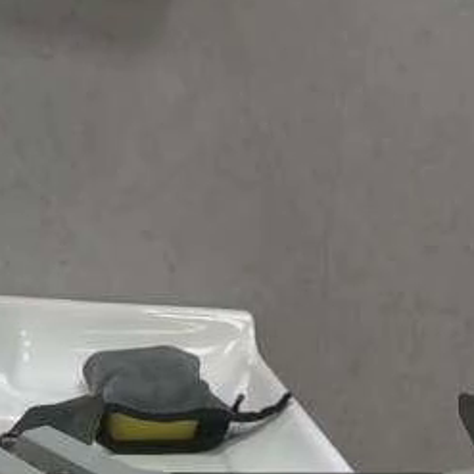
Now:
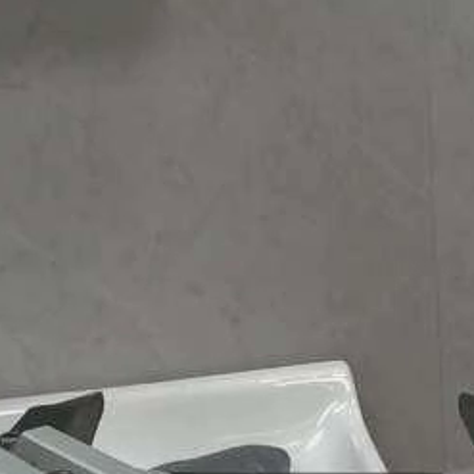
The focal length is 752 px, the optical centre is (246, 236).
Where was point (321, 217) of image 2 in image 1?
[249, 201]
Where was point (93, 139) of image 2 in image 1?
[93, 107]
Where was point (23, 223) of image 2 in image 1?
[26, 159]
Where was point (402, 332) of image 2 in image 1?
[294, 301]
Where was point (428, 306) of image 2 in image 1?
[317, 284]
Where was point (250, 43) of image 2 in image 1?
[221, 63]
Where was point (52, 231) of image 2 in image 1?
[47, 170]
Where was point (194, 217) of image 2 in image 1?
[156, 182]
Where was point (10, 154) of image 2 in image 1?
[28, 105]
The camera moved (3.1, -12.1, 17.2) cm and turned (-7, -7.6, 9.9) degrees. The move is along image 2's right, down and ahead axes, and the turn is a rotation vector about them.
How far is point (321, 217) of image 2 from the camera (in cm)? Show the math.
Same point in image 1: (249, 201)
Lens distortion: small
Without the rotation = (249, 201) rotated by (7, 7.6, -9.9) degrees = (335, 99)
Disparity in y = 99 − 217 = -118 px
Pixels from centre = 99 − 236 = -137 px
Depth = (focal length × move down − pixels from centre × move ahead) / disparity = (752 × (-12.1) − (-137) × 17.2) / (-118) = (-9099.2 − (-2356.4)) / (-118) = -6742.8 / (-118) = 57.1 cm
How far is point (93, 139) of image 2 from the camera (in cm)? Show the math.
Same point in image 1: (93, 107)
Lens distortion: small
Without the rotation = (93, 107) rotated by (7, 7.6, -9.9) degrees = (164, 34)
Disparity in y = 34 − 139 = -105 px
Pixels from centre = 34 − 236 = -202 px
Depth = (focal length × move down − pixels from centre × move ahead) / disparity = (752 × (-12.1) − (-202) × 17.2) / (-105) = (-9099.2 − (-3474.4)) / (-105) = -5624.8 / (-105) = 53.6 cm
